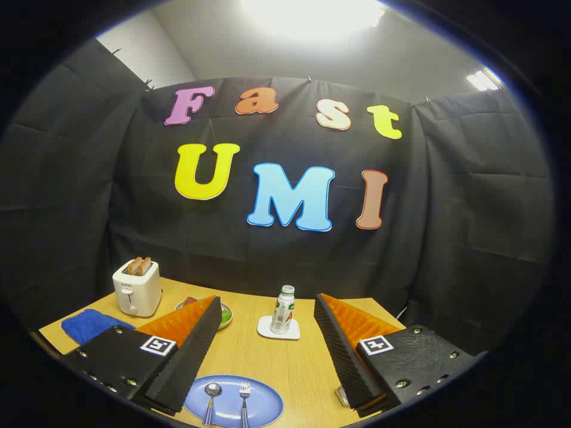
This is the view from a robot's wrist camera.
The z-distance from the camera to the wooden tabletop at (267, 356) is 15 inches.
As far as I can tell, the toaster at (137, 287) is 16 inches from the camera.
The spot at pixel (280, 275) is more remote from the camera than the bottle at (283, 309) by 13 inches.
As far as I can tell, the spot at pixel (236, 324) is 22 inches from the camera.
The toaster at (137, 287) and the spot at pixel (280, 275) sit about 23 inches from each other.
The z-distance from the camera to the spot at pixel (384, 123) is 34 inches.
The depth of the spot at pixel (273, 310) is 27 inches.
In this image, the spot at pixel (260, 236) is behind the spot at pixel (231, 320) by roughly 10 inches.
